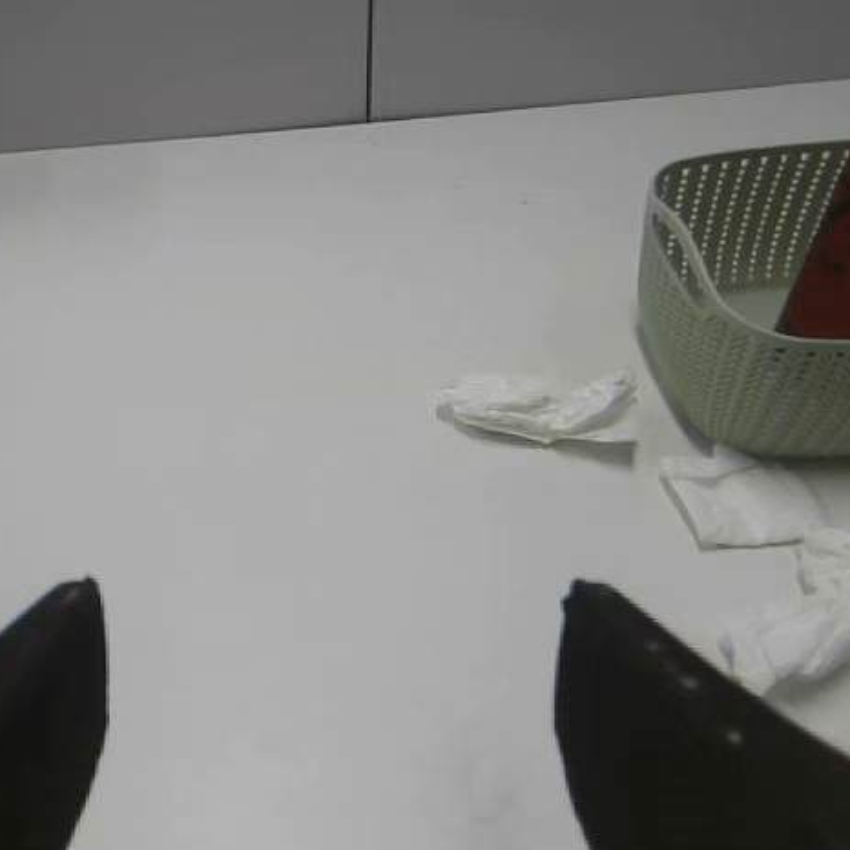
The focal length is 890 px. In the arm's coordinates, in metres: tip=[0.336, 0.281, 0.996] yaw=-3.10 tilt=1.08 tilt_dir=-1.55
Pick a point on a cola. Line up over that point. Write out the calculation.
Cola: at (845, 238)
Going straight down, the gripper lands: below the picture
Offset right in the picture ≈ 0.247 m
Offset up in the picture ≈ 0.280 m
Picture right, in the arm's axes = (cos(yaw), sin(yaw)) = (cos(-3.10), sin(-3.10)) = (-0.999, -0.042)
Picture up, in the arm's axes = (-sin(yaw), cos(yaw)) = (0.042, -0.999)
Move = offset right * picture right + offset up * picture up = 0.247 * (-0.999, -0.042) + 0.280 * (0.042, -0.999) = (-0.235, -0.290) m
Target = tip + move = (0.336, 0.281) + (-0.235, -0.290) = (0.101, -0.009) m
Distance to move = sqrt((-0.235)^2 + (-0.290)^2) = 0.373 m
Lined up before the move (within 0.02 m)? 0.373 >= 0.02, so no
